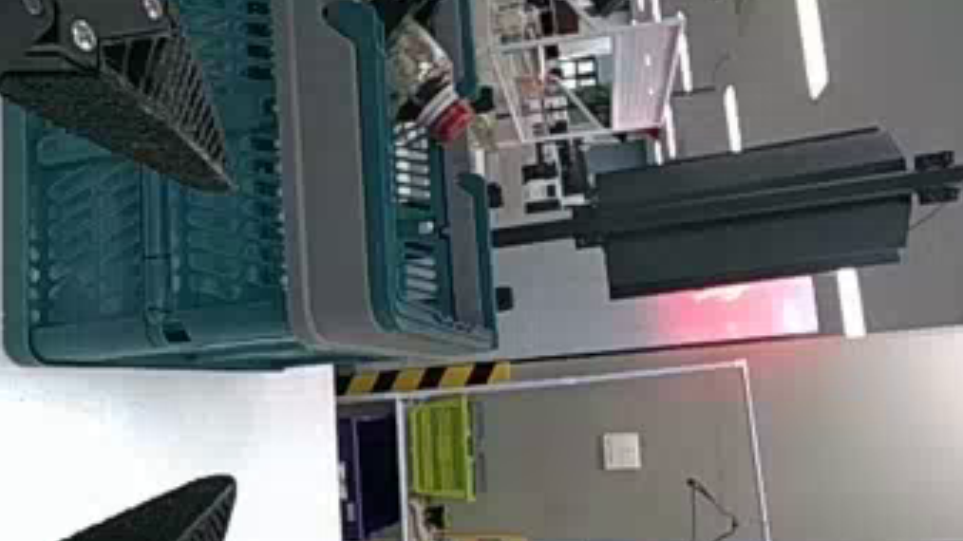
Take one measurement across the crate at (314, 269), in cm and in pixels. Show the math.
True size ≈ 39.2 cm
Edges: (9, 180), (482, 180)
Size in pixels = 482 - 9 = 473 px
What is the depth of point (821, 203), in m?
1.435
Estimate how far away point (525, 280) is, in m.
2.409
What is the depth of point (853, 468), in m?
2.030
